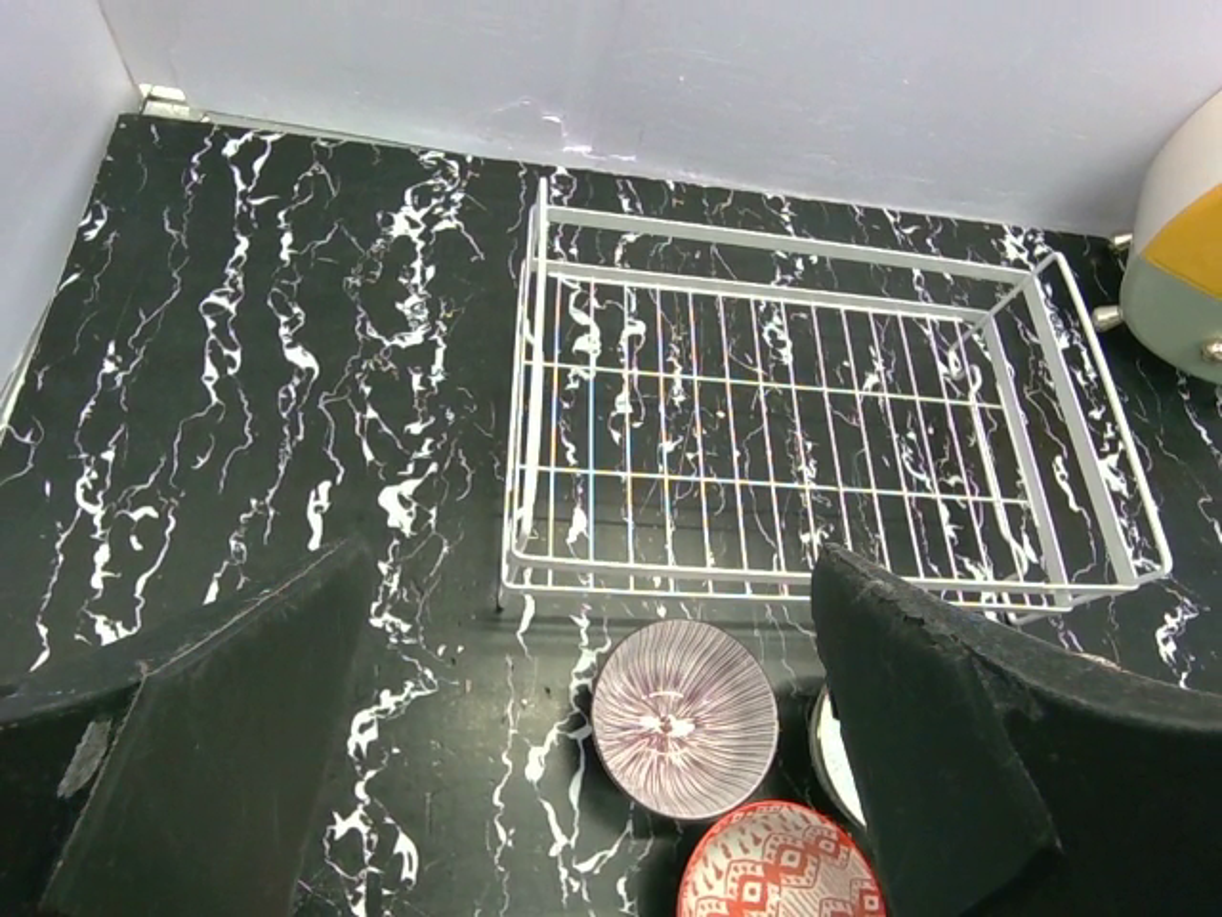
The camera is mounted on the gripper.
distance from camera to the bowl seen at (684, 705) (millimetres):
477
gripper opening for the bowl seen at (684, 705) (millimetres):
109
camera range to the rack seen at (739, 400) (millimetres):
611
